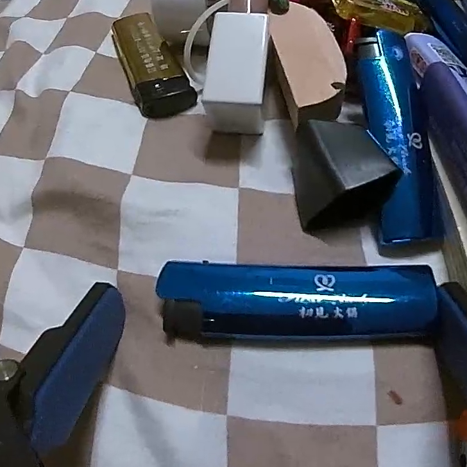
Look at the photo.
- Estimate the distance between the camera and the blue metallic lighter at pixel <206, 298>. Round it. Tell me briefly.
- 10 cm from the camera.
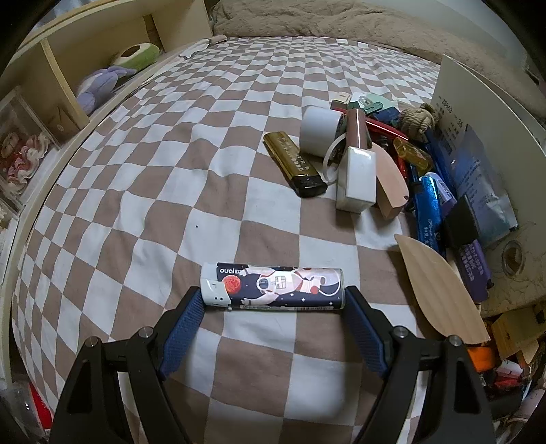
- Estimate the distance between the camera and the astronaut-print lighter at pixel <232, 286>. Round it. Tell me briefly.
- 11 cm from the camera.
